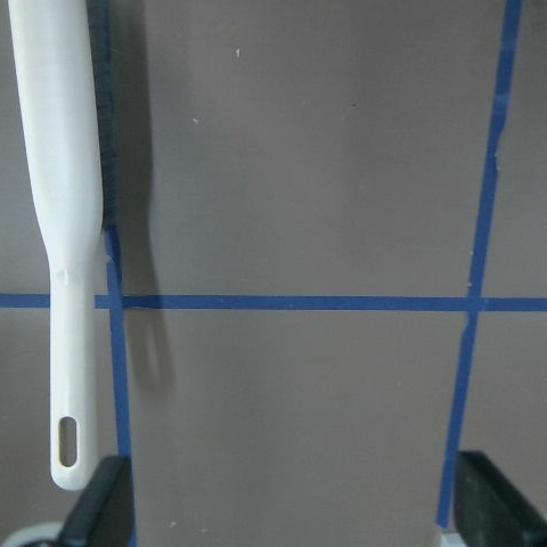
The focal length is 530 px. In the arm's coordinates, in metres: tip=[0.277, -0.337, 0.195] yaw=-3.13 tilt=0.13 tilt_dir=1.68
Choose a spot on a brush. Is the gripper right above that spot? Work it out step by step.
Brush: at (66, 227)
Where the gripper would land: (265, 293)
Offset right in the picture ≈ -0.109 m
Offset up in the picture ≈ 0.056 m
Picture right, in the arm's axes = (cos(yaw), sin(yaw)) = (cos(-3.13), sin(-3.13)) = (-1.000, -0.012)
Picture up, in the arm's axes = (-sin(yaw), cos(yaw)) = (0.012, -1.000)
Move = offset right × picture right + offset up × picture up = -0.109 × (-1.000, -0.012) + 0.056 × (0.012, -1.000) = (0.110, -0.055) m
New position = tip + move = (0.277, -0.337) + (0.110, -0.055) = (0.387, -0.392) m
Distance to move = √(0.110² + (-0.055)²) = 0.123 m
Lined up (within 0.02 m)? 0.123 ≥ 0.02, so no
